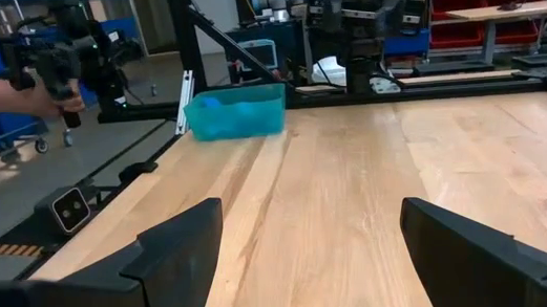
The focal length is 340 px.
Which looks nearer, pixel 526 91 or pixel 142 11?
pixel 526 91

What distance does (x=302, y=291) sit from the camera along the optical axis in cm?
29.2

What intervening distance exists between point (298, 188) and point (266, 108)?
0.213 m

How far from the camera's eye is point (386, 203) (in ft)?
1.269

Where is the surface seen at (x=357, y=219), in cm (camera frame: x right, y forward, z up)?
(9.2, 36.9, -7.2)

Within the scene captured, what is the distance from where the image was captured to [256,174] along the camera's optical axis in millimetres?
495

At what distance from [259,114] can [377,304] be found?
0.411m

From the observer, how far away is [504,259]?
0.216 ft

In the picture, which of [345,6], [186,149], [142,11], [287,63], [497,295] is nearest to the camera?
[497,295]

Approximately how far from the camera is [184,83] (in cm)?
73.0

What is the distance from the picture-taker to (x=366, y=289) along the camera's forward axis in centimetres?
28.3

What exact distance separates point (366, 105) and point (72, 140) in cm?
315.9

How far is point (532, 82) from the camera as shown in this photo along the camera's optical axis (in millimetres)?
650

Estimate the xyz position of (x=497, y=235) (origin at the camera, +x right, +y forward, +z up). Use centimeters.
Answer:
(5.3, 7.8, -1.9)

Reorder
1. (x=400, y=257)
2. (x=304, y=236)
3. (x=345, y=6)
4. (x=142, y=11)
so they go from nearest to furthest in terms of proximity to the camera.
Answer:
(x=400, y=257)
(x=304, y=236)
(x=345, y=6)
(x=142, y=11)

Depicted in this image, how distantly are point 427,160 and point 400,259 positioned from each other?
0.203m

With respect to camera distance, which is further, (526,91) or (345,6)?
(526,91)

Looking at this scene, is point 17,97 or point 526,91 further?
point 526,91

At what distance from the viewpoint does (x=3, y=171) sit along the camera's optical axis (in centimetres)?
268.2

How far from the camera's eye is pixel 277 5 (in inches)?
104.50

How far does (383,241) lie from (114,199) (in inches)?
14.44

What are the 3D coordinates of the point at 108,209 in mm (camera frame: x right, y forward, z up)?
(-222, 463, -75)

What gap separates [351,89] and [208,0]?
3.481 metres
